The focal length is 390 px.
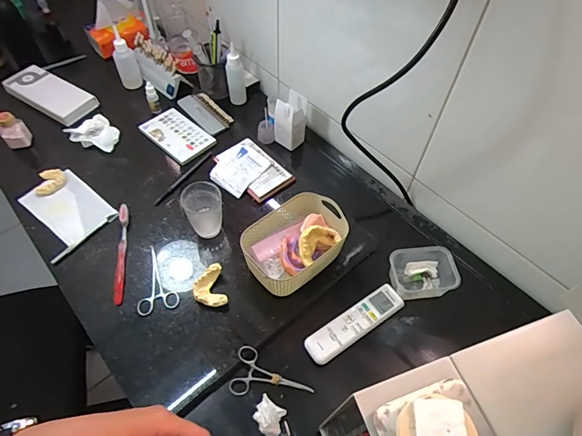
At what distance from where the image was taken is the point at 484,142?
0.617 m

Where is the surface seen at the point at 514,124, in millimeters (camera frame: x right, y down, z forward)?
(323, -135, 565)

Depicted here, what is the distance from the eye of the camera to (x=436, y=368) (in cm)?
39.8

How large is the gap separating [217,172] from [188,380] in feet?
1.274

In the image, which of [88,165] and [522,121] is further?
[88,165]

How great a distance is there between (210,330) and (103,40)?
1007 mm

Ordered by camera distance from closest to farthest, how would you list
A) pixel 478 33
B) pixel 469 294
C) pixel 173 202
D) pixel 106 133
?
1. pixel 478 33
2. pixel 469 294
3. pixel 173 202
4. pixel 106 133

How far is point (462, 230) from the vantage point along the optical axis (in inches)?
28.70

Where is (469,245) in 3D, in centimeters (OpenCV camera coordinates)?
(33.0, 5.0, 72.5)

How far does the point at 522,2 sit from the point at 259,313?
0.555 m

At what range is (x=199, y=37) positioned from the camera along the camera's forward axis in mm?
938

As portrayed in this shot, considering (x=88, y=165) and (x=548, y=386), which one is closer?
(x=548, y=386)

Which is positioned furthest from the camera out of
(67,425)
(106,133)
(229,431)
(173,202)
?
(106,133)

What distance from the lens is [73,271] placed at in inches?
26.57

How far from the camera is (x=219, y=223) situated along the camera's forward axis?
0.704 meters

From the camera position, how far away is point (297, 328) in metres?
0.634

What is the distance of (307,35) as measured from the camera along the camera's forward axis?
3.276ft

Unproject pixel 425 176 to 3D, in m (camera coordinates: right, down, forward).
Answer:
(0.253, -0.078, 0.737)

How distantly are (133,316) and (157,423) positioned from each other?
32.2cm

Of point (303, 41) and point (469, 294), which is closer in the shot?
point (469, 294)

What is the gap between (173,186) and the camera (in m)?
0.782

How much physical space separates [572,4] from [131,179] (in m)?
0.761

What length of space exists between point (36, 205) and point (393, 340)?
70.4 cm
